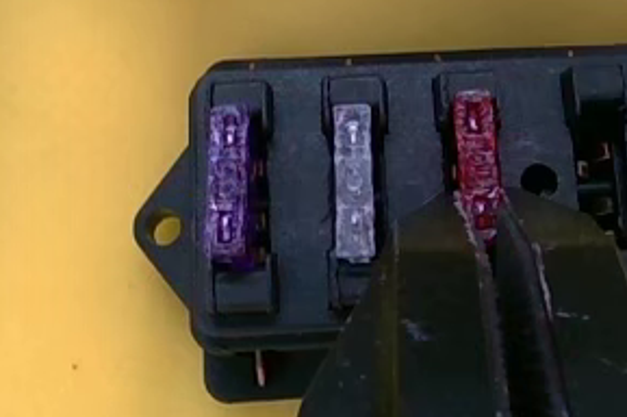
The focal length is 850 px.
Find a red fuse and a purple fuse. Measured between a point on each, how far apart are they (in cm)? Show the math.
Red fuse: at (476, 107), depth ≈ 11.1 cm
Purple fuse: at (228, 220), depth ≈ 10.3 cm
Offset across the image ≈ 3.4 cm
Depth offset = 11.1 - 10.3 = 0.8 cm
Total distance = √(offset across the image² + depth offset²) = √(3.4² + 0.8²) = 3.5 cm
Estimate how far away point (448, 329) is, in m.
0.068
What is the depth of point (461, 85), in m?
0.114
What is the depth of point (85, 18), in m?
0.141
